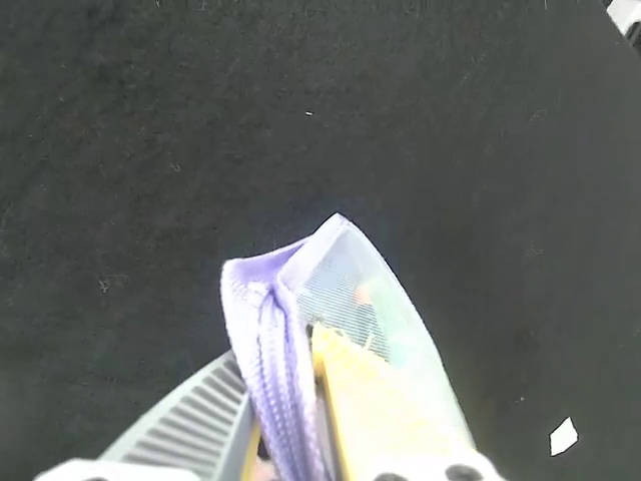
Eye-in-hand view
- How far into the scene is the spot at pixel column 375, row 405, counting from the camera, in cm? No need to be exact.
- I'd estimate 10 centimeters.
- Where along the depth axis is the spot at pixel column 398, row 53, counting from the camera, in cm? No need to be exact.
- Roughly 30 centimeters.
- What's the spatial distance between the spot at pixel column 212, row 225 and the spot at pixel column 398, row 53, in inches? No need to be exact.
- roughly 6 inches
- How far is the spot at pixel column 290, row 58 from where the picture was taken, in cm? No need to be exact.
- About 28 centimeters from the camera.
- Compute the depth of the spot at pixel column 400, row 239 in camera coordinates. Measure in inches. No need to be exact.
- I'd estimate 12 inches.
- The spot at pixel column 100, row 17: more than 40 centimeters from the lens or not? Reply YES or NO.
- NO
